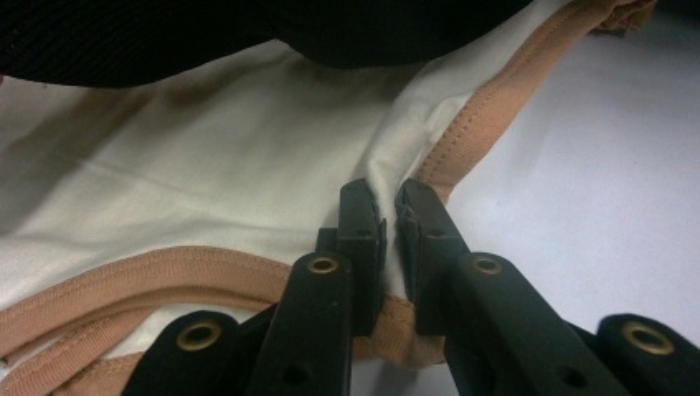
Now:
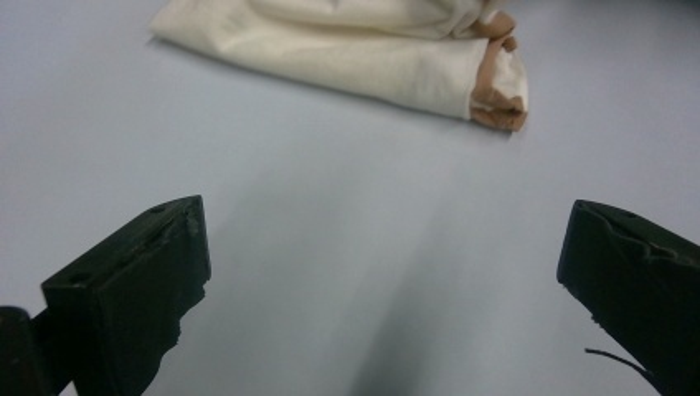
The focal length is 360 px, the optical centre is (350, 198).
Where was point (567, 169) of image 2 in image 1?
out of view
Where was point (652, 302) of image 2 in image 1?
on the gripper
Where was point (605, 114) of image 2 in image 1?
out of view
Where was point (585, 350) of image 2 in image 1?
out of view
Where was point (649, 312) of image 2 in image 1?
on the gripper
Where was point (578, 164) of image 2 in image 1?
out of view
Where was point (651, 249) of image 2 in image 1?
on the gripper
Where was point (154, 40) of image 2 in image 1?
out of view
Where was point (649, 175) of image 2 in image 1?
out of view
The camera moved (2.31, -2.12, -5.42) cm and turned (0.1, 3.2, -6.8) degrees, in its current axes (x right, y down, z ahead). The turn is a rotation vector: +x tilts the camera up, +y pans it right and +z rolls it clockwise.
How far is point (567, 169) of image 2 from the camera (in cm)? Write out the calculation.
In image 1: out of view, so can't triangulate
Depth by eye ≈ 19.0 cm
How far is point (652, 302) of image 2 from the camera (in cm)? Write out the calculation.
In image 1: it moves with the camera, so can't triangulate
Depth by eye ≈ 6.6 cm
